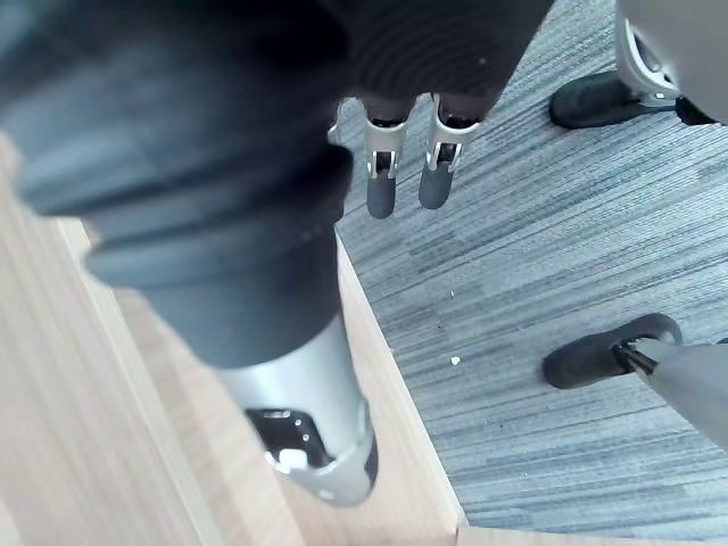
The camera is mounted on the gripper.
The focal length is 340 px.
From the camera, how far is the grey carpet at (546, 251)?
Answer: 54.7 cm
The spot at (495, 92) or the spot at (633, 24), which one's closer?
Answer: the spot at (495, 92)
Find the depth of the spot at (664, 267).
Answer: 49.1 cm
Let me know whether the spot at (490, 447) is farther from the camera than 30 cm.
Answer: yes
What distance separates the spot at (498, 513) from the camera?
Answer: 65.4 cm
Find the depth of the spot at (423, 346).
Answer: 66.2 cm
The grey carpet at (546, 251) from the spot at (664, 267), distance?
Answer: 15.4 cm
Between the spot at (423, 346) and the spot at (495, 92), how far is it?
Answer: 59.6 cm
